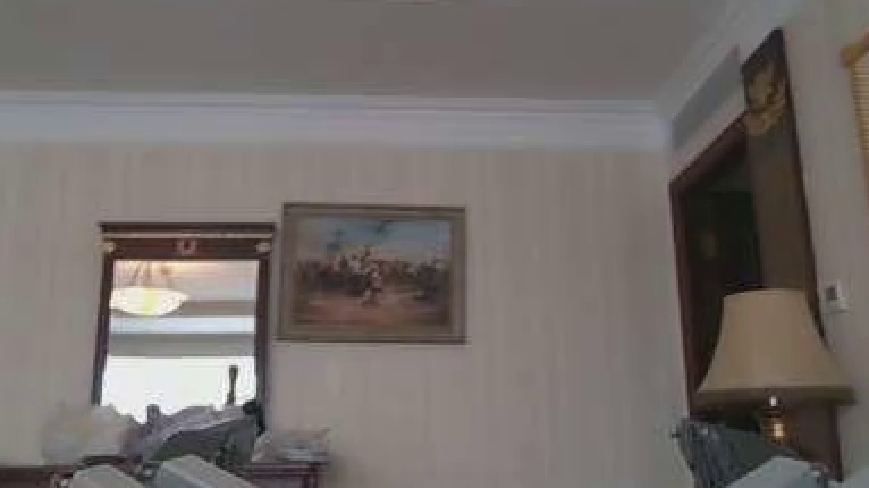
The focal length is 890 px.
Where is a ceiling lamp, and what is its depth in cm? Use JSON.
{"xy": [150, 293], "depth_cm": 375.2}
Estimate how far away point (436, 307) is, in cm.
388.4
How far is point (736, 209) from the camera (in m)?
3.889
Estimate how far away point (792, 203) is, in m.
2.908
